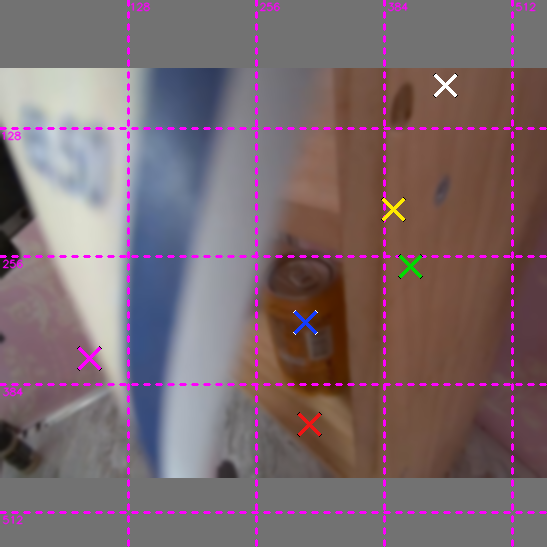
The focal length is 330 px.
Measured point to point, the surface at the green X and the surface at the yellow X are 32 millimetres apart.
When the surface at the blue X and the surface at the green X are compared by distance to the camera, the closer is the surface at the green X.
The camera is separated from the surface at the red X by 291 millimetres.
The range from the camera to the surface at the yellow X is 109 millimetres.
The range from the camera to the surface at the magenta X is 650 millimetres.
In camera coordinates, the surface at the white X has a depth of 107 millimetres.
